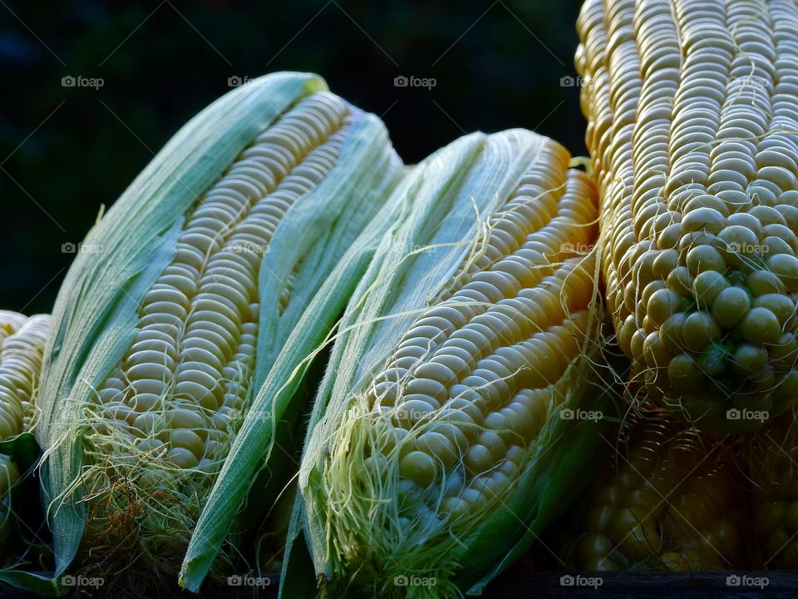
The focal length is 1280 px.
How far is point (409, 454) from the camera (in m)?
0.25
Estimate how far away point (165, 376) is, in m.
0.28
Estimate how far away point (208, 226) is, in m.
0.32
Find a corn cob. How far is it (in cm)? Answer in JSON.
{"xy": [197, 310], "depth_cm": 29.5}
